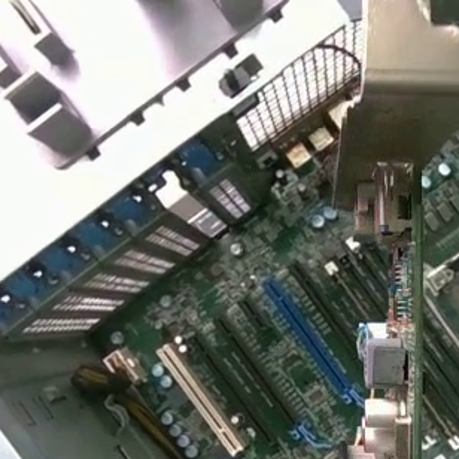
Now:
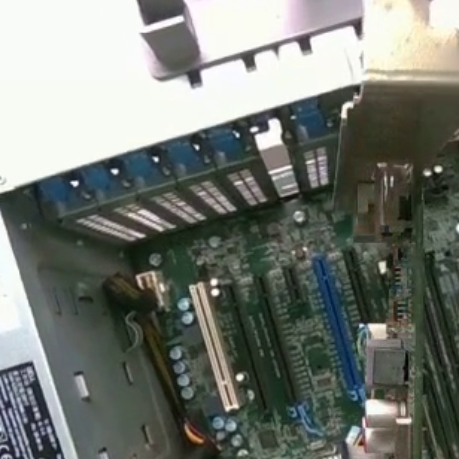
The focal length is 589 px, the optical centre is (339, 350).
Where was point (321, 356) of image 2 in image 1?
[304, 373]
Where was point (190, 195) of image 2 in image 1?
[120, 269]
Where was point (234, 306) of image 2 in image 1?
[205, 355]
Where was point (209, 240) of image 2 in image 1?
[160, 302]
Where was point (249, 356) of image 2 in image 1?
[236, 397]
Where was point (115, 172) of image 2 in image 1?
[38, 274]
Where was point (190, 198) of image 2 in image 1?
[122, 272]
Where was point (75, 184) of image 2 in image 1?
[6, 299]
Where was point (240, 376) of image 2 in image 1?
[235, 418]
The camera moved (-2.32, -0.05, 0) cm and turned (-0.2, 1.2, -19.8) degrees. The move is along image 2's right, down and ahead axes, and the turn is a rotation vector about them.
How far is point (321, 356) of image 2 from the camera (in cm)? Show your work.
In image 1: (304, 373)
Lens distortion: small
Corrected for the turn = (304, 373) rotated by (0.2, -1.2, 19.8) degrees = (286, 356)
Disparity in x = 286 - 321 = -35 px
Pixels from centre = 286 - 339 = -53 px
Depth = (focal length × move right - pixels from centre × move ahead) / disparity = (589 × (-2.32) - (-53) × 0) / (-35) = (-1366.48 - 0) / (-35) = -1366.48 / (-35) = 39.0 cm
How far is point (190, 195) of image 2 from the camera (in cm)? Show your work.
In image 1: (120, 269)
Lens distortion: small
Corrected for the turn = (120, 269) rotated by (0.2, -1.2, 19.8) degrees = (147, 194)
Disparity in x = 147 - 190 = -43 px
Pixels from centre = 147 - 339 = -192 px
Depth = (focal length × move right - pixels from centre × move ahead) / disparity = (589 × (-2.32) - (-192) × 0) / (-43) = (-1366.48 - 0) / (-43) = -1366.48 / (-43) = 31.8 cm
